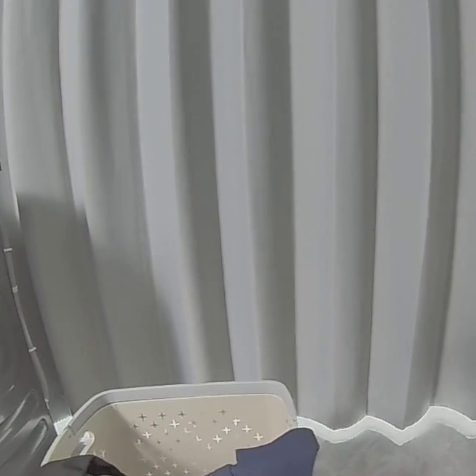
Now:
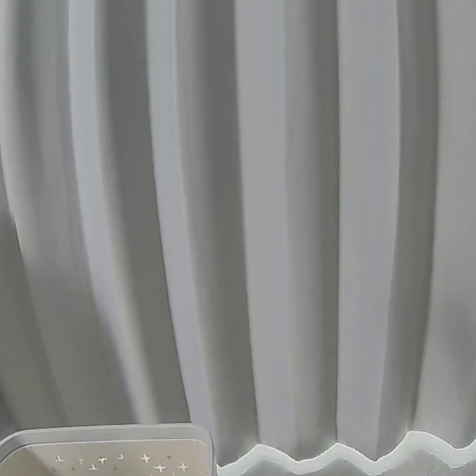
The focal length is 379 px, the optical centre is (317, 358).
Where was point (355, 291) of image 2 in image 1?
[389, 279]
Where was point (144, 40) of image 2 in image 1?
[210, 55]
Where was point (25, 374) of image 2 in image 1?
[81, 352]
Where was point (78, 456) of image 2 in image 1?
[159, 412]
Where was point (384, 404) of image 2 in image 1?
[412, 379]
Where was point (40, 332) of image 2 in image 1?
[104, 312]
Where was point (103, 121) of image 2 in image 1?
[176, 125]
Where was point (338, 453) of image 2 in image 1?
[369, 424]
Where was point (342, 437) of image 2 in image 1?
[372, 409]
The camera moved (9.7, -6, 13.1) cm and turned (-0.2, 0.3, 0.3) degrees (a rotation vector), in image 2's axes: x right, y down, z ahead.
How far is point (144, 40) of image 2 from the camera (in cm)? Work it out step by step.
In image 1: (210, 55)
Lens distortion: too large to triangulate
Estimated depth: about 59.7 cm
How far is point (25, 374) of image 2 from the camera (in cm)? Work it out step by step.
In image 1: (81, 352)
Lens distortion: too large to triangulate
Estimated depth: about 87.3 cm
